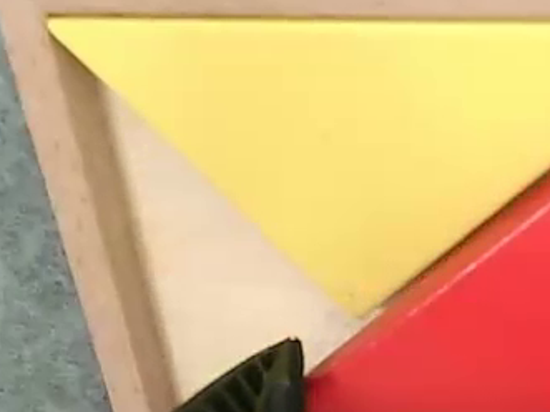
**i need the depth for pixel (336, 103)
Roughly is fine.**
The distance between the camera and pixel (336, 103) comes out to 11 centimeters.

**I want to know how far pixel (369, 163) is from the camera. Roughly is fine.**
The distance between the lens and pixel (369, 163) is 12 centimeters.

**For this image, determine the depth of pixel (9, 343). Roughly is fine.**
Looking through the camera, pixel (9, 343) is about 19 centimeters away.

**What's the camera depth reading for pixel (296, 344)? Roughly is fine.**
Measured from the camera, pixel (296, 344) is 12 centimeters away.

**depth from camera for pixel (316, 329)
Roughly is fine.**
The z-distance from the camera to pixel (316, 329) is 15 centimeters.

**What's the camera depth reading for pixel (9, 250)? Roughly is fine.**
Pixel (9, 250) is at a depth of 17 centimeters.

